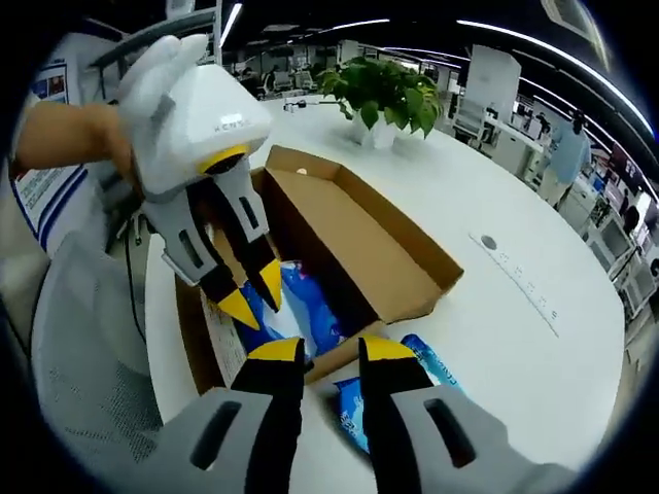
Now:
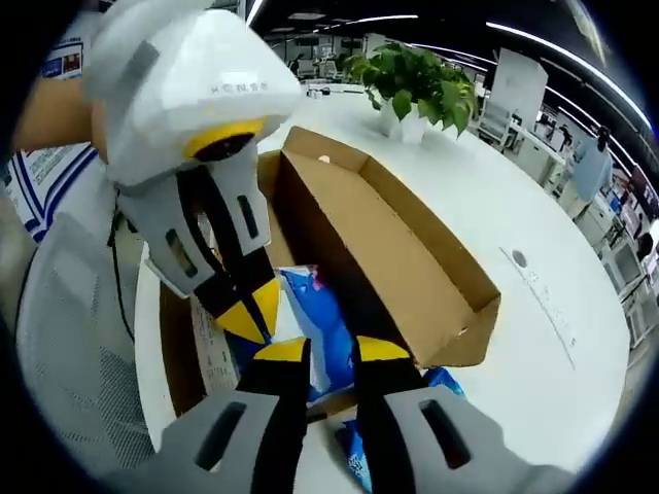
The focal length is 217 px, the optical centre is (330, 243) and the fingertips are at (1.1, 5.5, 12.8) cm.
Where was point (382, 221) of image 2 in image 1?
[354, 219]
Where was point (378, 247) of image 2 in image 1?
[348, 240]
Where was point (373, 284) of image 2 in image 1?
[349, 275]
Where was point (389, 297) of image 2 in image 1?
[363, 284]
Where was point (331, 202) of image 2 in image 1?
[308, 208]
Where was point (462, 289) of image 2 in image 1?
[429, 271]
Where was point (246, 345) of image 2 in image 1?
[244, 327]
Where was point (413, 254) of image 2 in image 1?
[382, 245]
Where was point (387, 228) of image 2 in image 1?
[359, 225]
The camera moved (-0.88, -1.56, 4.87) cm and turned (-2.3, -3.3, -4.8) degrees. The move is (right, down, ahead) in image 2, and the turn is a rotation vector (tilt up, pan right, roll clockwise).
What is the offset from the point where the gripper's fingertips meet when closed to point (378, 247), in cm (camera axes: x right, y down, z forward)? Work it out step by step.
Same point in image 1: (348, 240)
Lens distortion: small
Corrected for the turn = (348, 240) rotated by (2.3, 3.3, 4.8) degrees = (361, 233)
Disparity in x = 361 - 378 = -17 px
Pixels from centre = 361 - 330 = 31 px
Depth = (focal length × move right - pixels from centre × move ahead) / disparity = (217 × (-0.88) - 31 × 4.87) / (-17) = (-190.96 - 150.97) / (-17) = -341.93 / (-17) = 20.1 cm
Right of the camera = (x - centre x) × depth / focal length = (378 - 330) × 20.1 / 217 = 4.4 cm
Down from the camera = (y - centre y) × depth / focal length = (247 - 243) × 20.1 / 217 = 0.4 cm
Offset = (right, down, depth) - fingertips = (4.4, 0.4, 20.1) - (1.1, 5.5, 12.8) = (3.3, -5.1, 7.3) cm
Would the fingertips close on that exact spot? no
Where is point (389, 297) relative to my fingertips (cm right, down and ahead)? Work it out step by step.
Same point in image 1: (363, 284)
Lens distortion: too large to triangulate
Estimated depth ≈ 14.6 cm
Right of the camera ≈ 4.2 cm
Down from the camera ≈ 3.8 cm
Offset = (right, down, depth) - fingertips = (4.2, 3.8, 14.6) - (1.1, 5.5, 12.8) = (3.1, -1.7, 1.8) cm
Would the fingertips close on that exact spot? no
